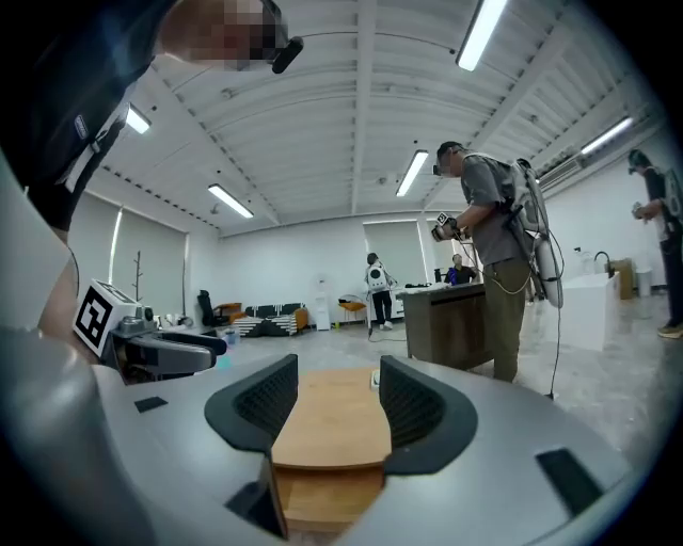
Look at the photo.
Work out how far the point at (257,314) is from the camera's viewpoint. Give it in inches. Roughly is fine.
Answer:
140 inches.
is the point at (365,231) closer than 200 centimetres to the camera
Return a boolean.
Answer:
false
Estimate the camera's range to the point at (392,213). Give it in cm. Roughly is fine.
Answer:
That's 389 centimetres.
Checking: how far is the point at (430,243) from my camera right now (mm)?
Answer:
It's roughly 3751 millimetres from the lens.
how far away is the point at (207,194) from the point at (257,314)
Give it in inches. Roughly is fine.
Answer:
Close to 109 inches.
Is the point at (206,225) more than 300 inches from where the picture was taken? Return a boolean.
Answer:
false
